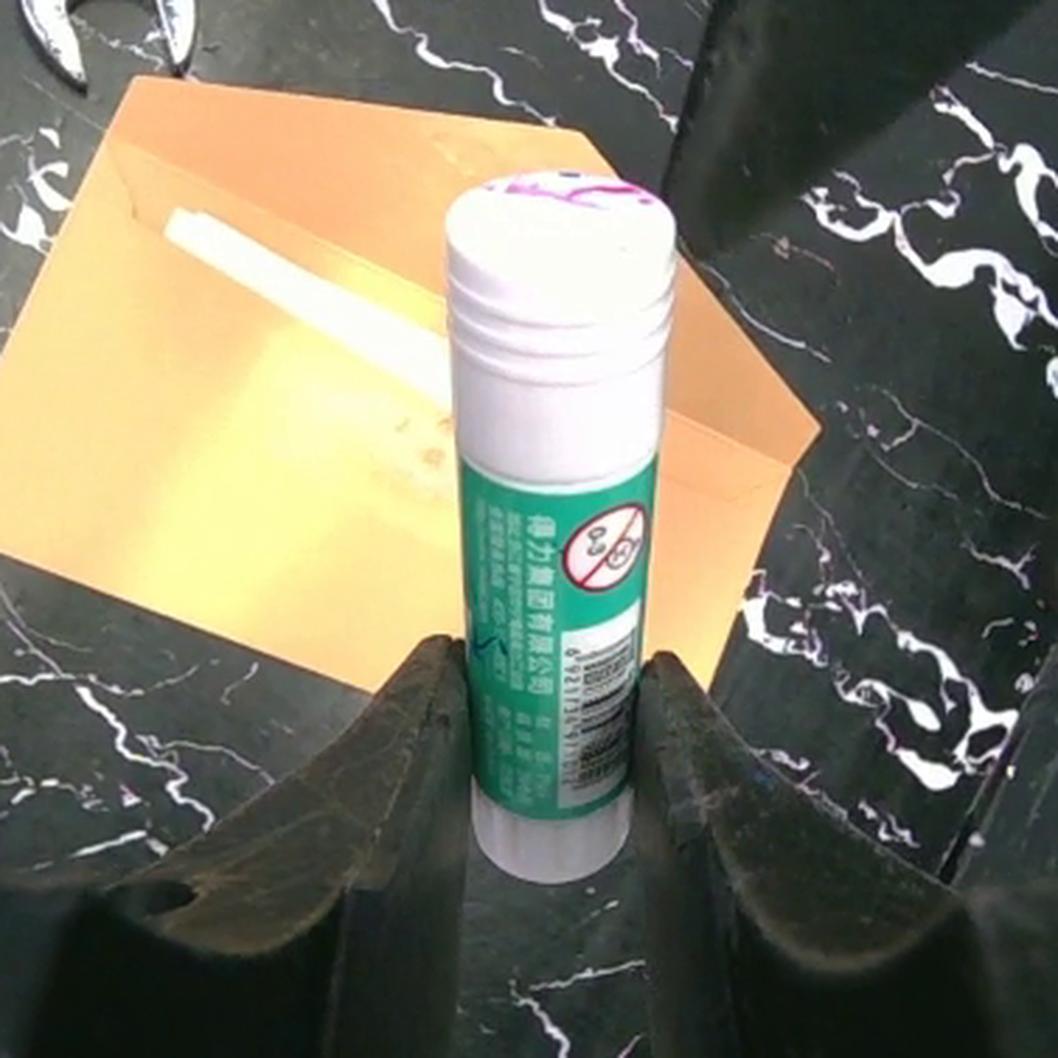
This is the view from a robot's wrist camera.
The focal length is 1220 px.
Q: Estimate the green-and-white glue stick's real width, not how big it looks in the image.
A: 0.7 in
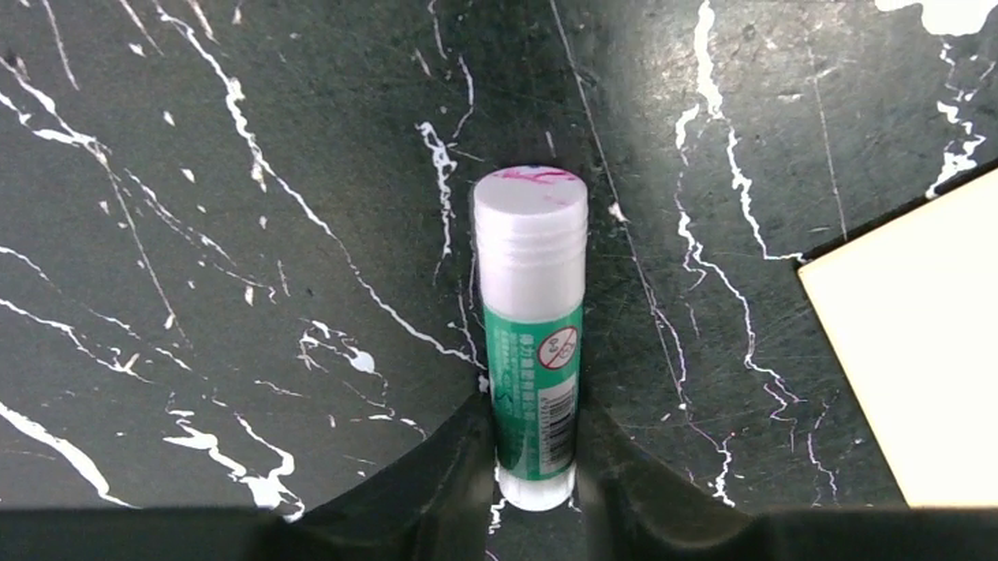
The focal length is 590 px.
Q: Estimate the glue stick's real width, not how big it looks in the image.
A: 0.7 in
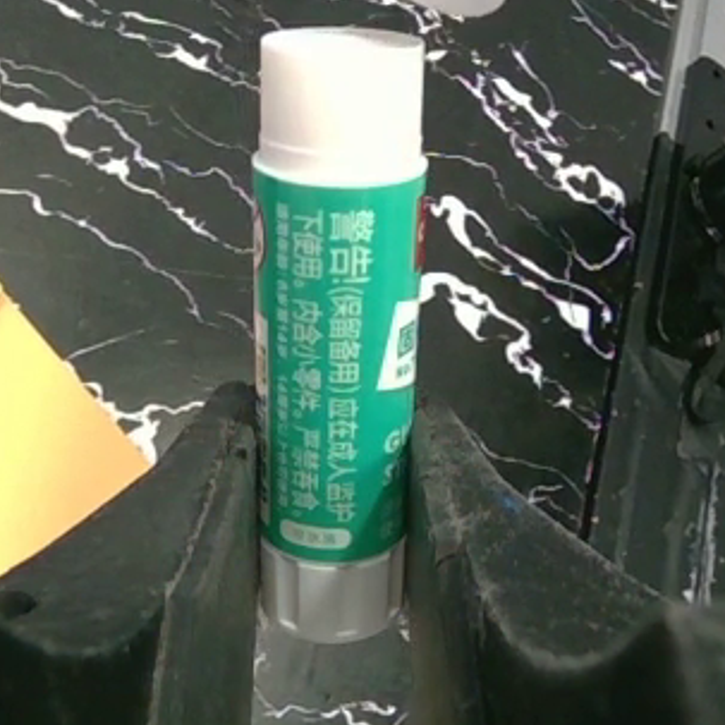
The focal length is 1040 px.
Q: Estimate the green glue stick's real width, not how big it looks in the image.
A: 0.7 in
